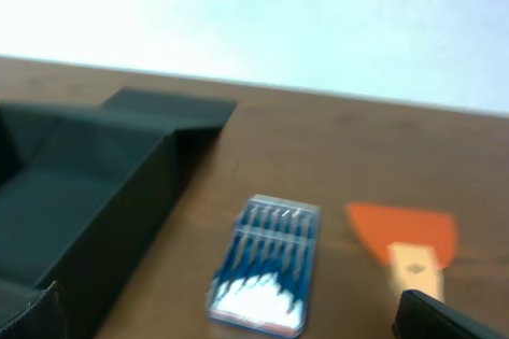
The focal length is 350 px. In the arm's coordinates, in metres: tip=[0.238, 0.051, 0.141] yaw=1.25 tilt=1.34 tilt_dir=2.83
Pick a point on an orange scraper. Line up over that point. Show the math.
Orange scraper: pixel (408, 236)
Where the gripper would land: below the image
Error right in the image: about 0.165 m
Error up in the image: about 0.180 m
Image right, in the arm's axes = (cos(yaw), sin(yaw)) = (cos(1.25), sin(1.25)) = (0.315, 0.949)
Image up, in the arm's axes = (-sin(yaw), cos(yaw)) = (-0.949, 0.315)
Move = error right * image right + error up * image up = 0.165 * (0.315, 0.949) + 0.180 * (-0.949, 0.315) = (-0.119, 0.213) m
Goal = tip + move = (0.238, 0.051) + (-0.119, 0.213) = (0.119, 0.264) m
Length of the move = sqrt((-0.119)^2 + 0.213^2) = 0.244 m
Already lined up (within 0.02 m)? 0.244 >= 0.02, so no
